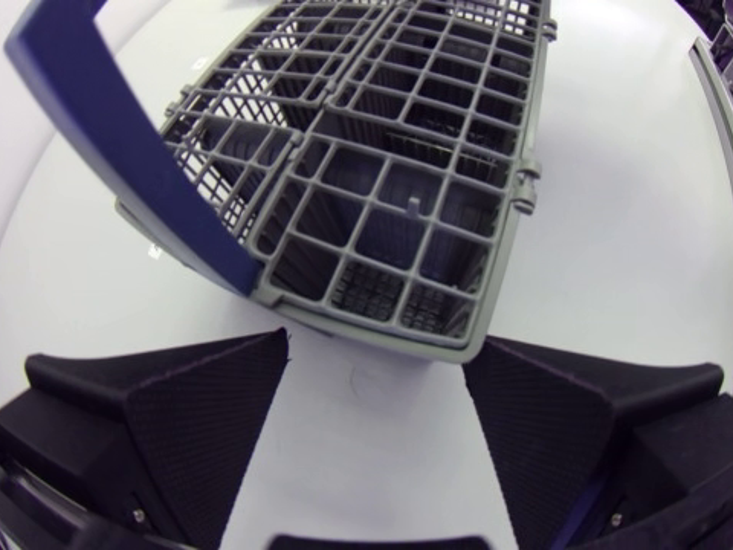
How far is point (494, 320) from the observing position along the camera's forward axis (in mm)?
202

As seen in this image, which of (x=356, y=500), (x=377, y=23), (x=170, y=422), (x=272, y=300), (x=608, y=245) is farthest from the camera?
(x=608, y=245)

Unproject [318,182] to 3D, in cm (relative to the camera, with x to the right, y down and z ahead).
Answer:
(-1.5, -2.9, 10.5)

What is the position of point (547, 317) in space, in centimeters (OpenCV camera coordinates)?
(11.4, 2.8, 19.8)

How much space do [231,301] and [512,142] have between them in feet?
0.646

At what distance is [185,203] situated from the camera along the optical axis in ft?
0.215

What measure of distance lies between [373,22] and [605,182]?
212 mm

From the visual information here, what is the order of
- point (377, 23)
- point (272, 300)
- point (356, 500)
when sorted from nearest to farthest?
1. point (272, 300)
2. point (377, 23)
3. point (356, 500)

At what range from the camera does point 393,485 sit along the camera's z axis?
181 mm

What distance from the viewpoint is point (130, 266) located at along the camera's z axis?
0.245 m

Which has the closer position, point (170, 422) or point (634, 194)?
point (170, 422)

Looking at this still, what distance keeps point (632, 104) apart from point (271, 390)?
0.381m

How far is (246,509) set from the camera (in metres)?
0.183

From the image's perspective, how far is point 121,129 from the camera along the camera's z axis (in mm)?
43

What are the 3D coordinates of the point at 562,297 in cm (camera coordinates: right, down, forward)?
(12.7, 1.6, 20.0)

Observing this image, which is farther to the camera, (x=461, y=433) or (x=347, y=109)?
(x=461, y=433)

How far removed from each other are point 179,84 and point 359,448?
1.302 ft

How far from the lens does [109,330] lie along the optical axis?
0.230 metres

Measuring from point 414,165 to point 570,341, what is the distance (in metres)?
0.164

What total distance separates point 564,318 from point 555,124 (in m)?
0.162

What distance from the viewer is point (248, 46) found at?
0.449 feet

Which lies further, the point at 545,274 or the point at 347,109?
the point at 545,274

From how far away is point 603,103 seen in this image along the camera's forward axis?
0.787ft
